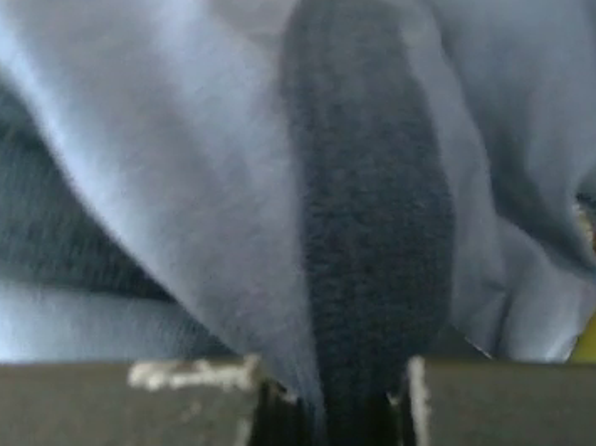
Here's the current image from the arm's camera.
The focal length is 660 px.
I need to know if the surface at (4,64) is closer than 16 centimeters to the camera. Yes or no? -> Yes.
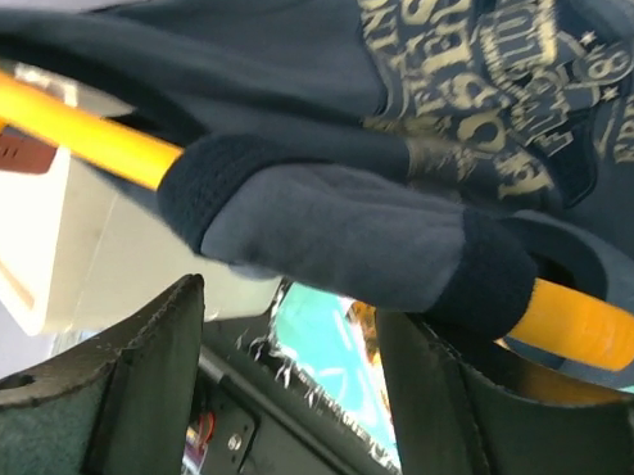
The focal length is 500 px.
I need to know if the surface at (435,240) is closer than 5 centimeters to the camera. Yes or no? -> No.
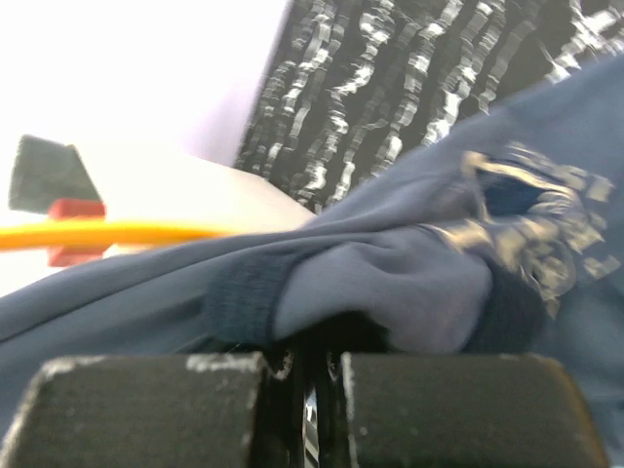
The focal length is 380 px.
I need to know if the surface at (59,25) is closer than 20 centimeters to the camera. Yes or no? -> No.
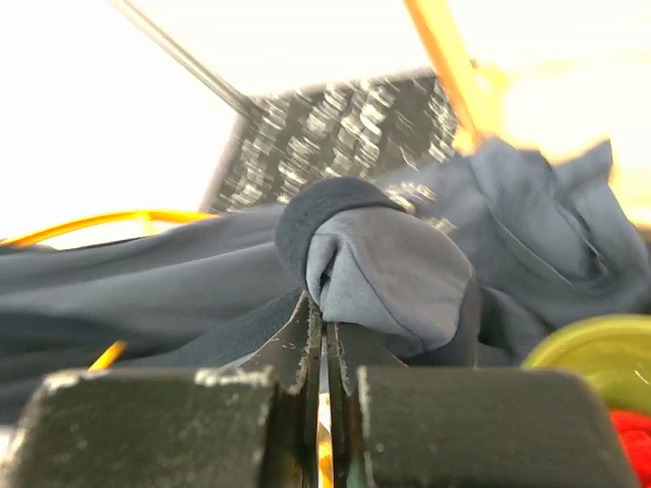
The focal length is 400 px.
I need to know if the surface at (69,45) is closer than 120 centimeters to the camera. Yes or no? -> Yes.
